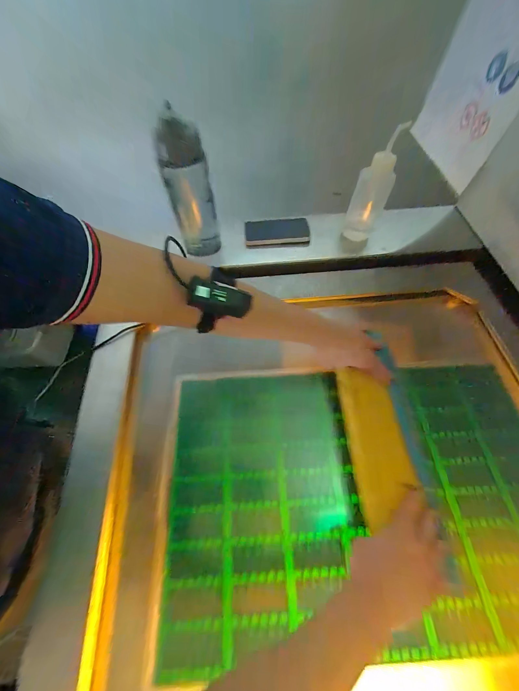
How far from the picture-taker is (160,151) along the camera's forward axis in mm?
421

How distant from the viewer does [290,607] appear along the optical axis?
33.8 centimetres

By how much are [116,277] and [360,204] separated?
556 millimetres

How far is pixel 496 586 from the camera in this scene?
35.7cm

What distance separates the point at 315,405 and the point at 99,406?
0.392 meters

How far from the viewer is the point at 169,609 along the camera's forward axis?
13.47 inches

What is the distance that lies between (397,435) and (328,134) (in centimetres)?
55.7

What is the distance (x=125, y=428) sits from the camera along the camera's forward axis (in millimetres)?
458

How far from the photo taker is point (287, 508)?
1.308ft

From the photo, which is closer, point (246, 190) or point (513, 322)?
point (513, 322)

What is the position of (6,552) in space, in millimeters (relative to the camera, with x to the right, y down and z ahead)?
(-320, 261, 318)

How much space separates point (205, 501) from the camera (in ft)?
1.350

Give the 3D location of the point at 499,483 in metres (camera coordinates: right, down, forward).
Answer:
(0.387, 0.224, 0.409)

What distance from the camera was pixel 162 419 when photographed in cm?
47.0

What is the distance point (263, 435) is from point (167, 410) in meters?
0.186

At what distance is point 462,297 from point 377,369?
311 mm

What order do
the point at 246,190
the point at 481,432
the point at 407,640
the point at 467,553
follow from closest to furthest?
the point at 407,640 → the point at 467,553 → the point at 481,432 → the point at 246,190

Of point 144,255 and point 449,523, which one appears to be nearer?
point 144,255

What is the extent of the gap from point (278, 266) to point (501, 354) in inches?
22.27

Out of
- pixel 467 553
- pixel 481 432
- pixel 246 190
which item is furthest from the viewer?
pixel 246 190

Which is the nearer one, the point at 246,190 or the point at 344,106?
the point at 344,106

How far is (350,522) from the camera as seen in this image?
37.7 centimetres

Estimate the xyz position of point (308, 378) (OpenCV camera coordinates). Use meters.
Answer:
(0.094, 0.064, 0.488)
